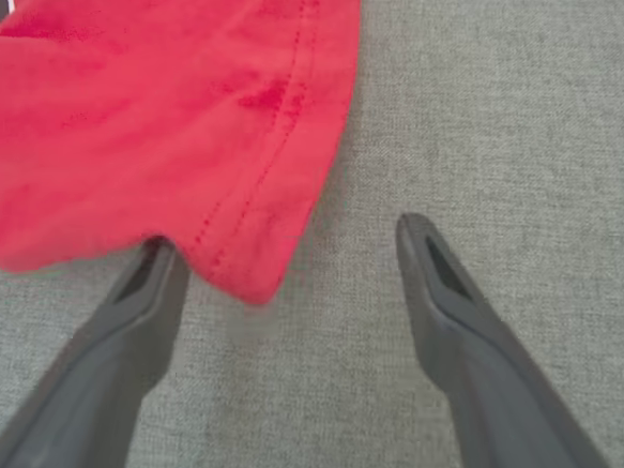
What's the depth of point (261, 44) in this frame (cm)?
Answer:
15.0
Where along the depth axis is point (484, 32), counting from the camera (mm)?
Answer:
175
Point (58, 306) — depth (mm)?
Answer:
154
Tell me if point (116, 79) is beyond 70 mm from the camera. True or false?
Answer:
true
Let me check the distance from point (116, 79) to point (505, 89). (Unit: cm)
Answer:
12.5
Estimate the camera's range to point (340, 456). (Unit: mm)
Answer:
134
